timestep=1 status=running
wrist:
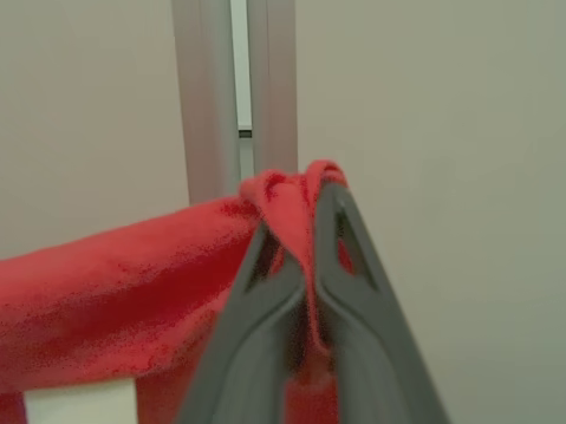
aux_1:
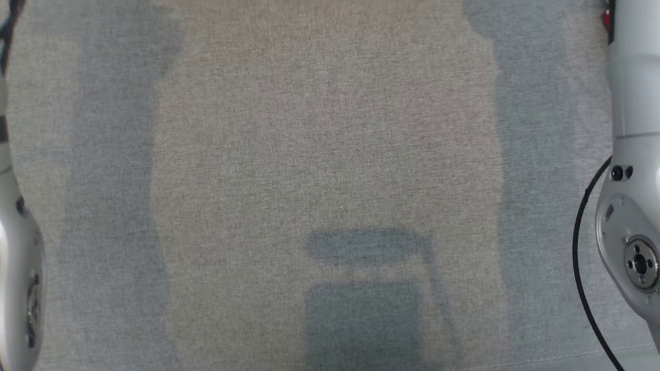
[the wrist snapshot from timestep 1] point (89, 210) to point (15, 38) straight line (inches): 5.1
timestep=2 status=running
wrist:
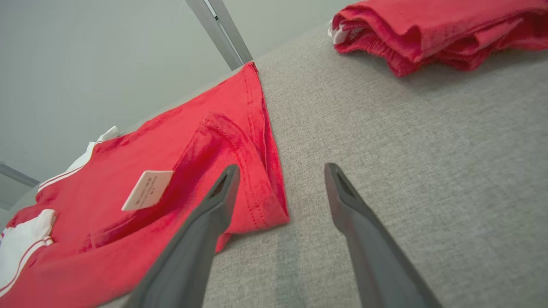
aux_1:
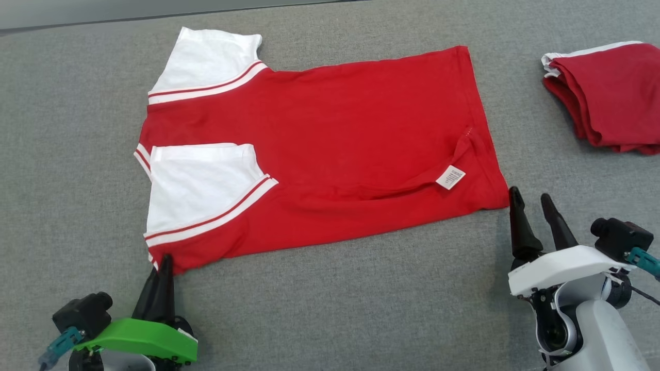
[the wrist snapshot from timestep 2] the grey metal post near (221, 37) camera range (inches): 22.3
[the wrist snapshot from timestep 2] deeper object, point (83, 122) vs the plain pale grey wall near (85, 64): point (83, 122)
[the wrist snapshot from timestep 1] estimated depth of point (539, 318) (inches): 16.8
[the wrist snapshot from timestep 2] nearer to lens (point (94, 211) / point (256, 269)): point (256, 269)
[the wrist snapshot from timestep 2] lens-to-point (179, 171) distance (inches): 6.4
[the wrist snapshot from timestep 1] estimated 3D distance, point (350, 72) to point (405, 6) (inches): 2.2
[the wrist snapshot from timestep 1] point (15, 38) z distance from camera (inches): 15.1
